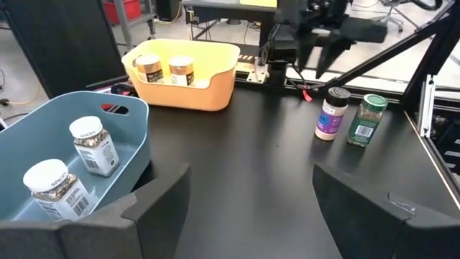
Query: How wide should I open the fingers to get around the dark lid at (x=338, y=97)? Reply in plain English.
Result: A gripper closing on the dark lid at (x=338, y=97) needs an opening of about 4.0 cm.
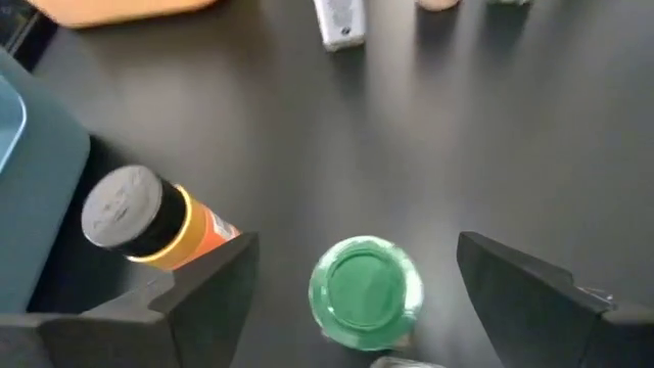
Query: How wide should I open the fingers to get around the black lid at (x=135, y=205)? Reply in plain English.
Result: A gripper closing on the black lid at (x=135, y=205) needs an opening of about 4.7 cm.
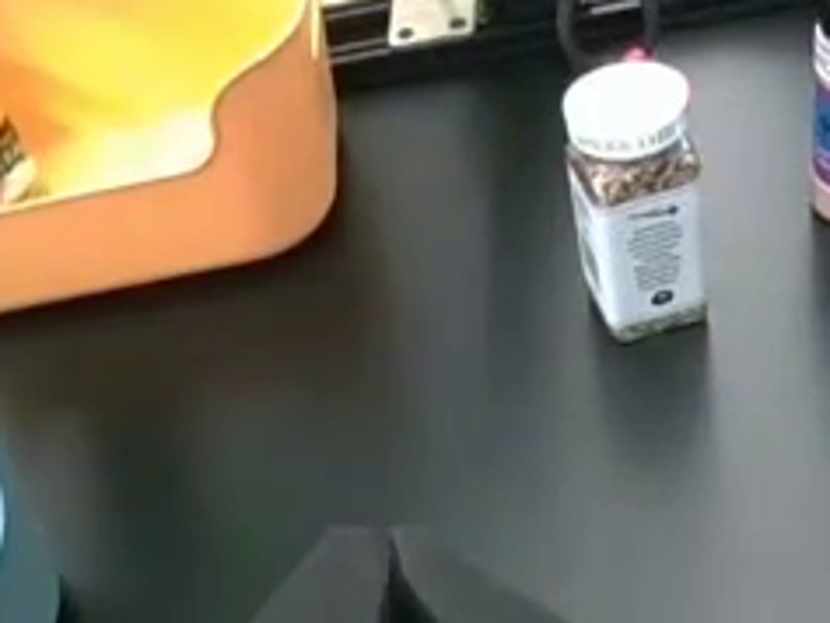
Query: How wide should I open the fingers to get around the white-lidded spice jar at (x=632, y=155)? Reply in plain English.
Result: A gripper closing on the white-lidded spice jar at (x=632, y=155) needs an opening of about 4.5 cm.
